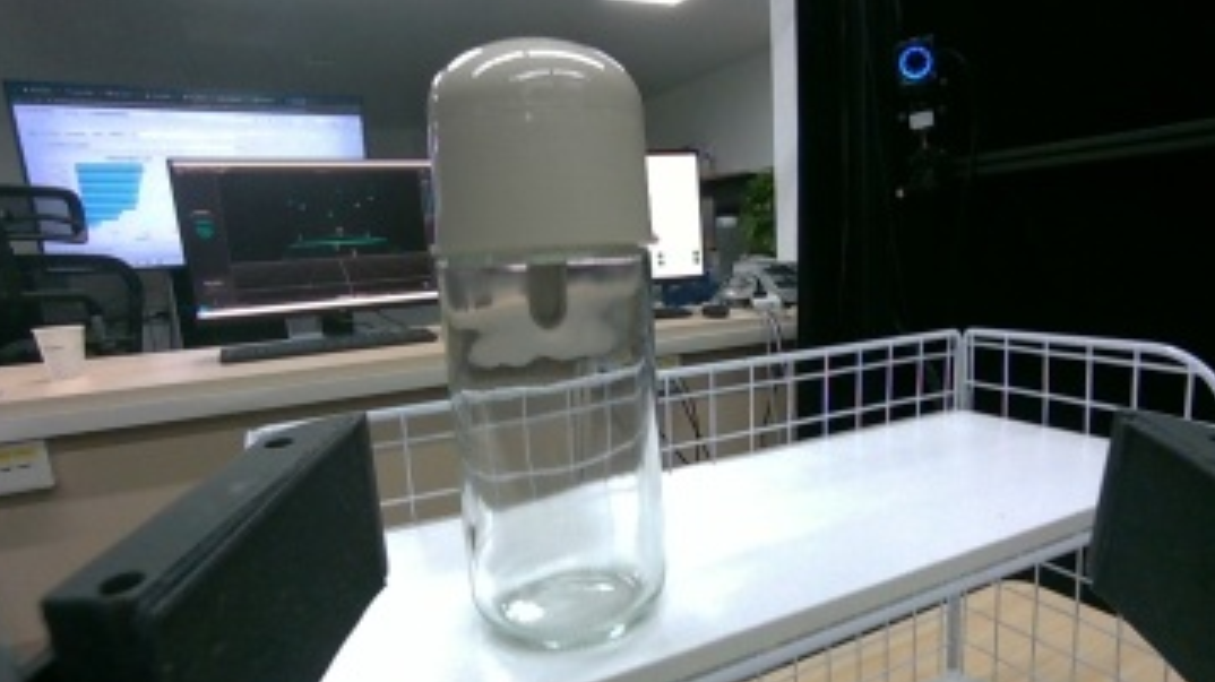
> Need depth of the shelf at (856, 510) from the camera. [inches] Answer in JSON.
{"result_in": 12.0}
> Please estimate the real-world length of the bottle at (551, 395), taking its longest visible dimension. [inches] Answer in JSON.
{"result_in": 6.4}
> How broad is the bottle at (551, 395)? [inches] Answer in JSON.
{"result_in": 2.2}
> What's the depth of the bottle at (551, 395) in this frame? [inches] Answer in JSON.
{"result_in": 7.6}
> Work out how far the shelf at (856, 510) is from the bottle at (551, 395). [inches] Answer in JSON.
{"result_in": 6.5}
